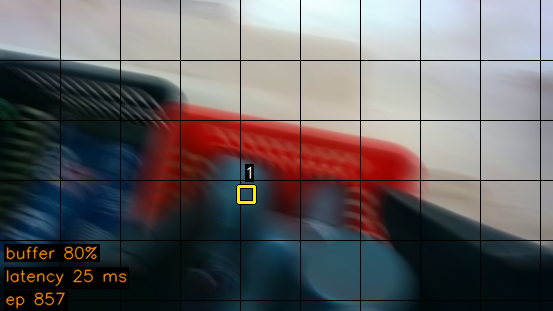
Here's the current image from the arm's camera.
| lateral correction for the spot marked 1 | left |
